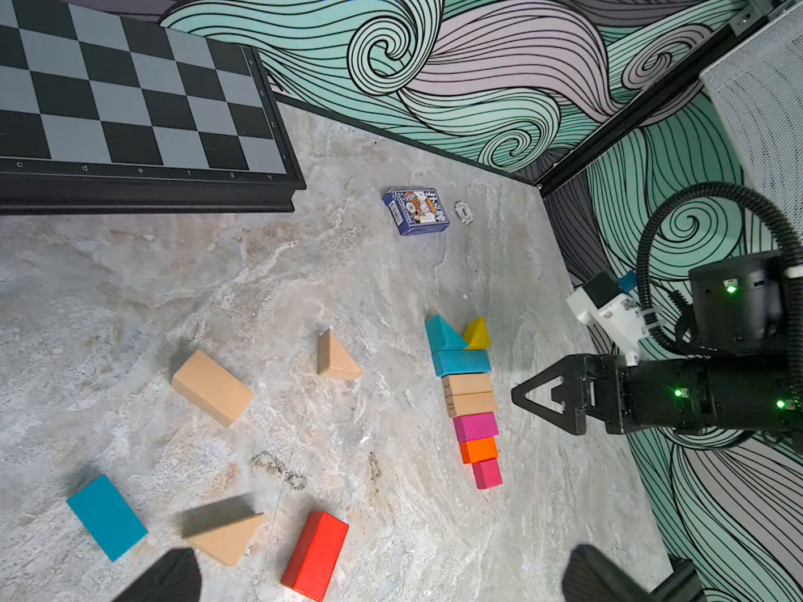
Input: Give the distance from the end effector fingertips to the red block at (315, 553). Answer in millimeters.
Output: Approx. 248 mm.
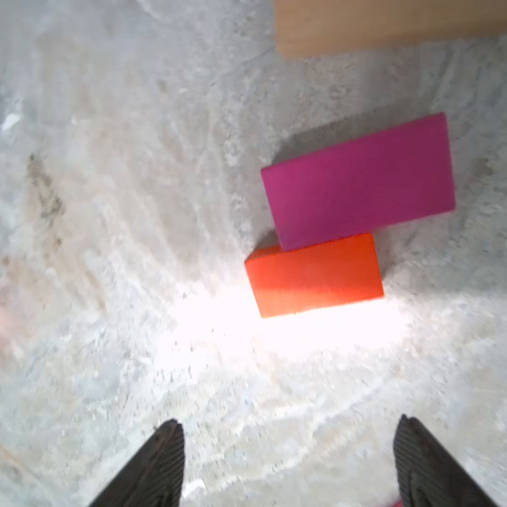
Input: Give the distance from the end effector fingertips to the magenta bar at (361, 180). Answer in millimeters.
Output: Approx. 84 mm.
